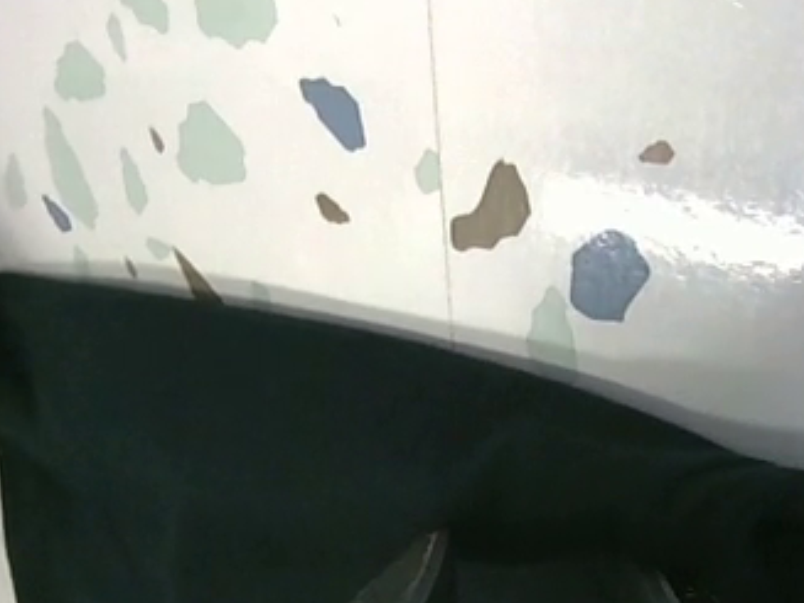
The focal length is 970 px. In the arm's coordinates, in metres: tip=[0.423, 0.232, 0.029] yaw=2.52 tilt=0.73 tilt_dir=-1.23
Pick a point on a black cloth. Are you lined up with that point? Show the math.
Black cloth: at (217, 468)
Spot straight below the gripper: (551, 541)
Error right in the image ≈ -0.088 m
Error up in the image ≈ -0.016 m (measured in the arm's xy plane; from this camera angle, the point appears above the landing spot)
Image right, in the arm's axes = (cos(yaw), sin(yaw)) = (cos(2.52), sin(2.52)) = (-0.813, 0.582)
Image up, in the arm's axes = (-sin(yaw), cos(yaw)) = (-0.582, -0.813)
Move = error right * image right + error up * image up = -0.088 * (-0.813, 0.582) + (-0.016) * (-0.582, -0.813) = (0.081, -0.038) m
Goal = tip + move = (0.423, 0.232) + (0.081, -0.038) = (0.504, 0.194) m
Length of the move = sqrt(0.081^2 + (-0.038)^2) = 0.089 m
Lined up (within 0.02 m)? 0.089 >= 0.02, so no
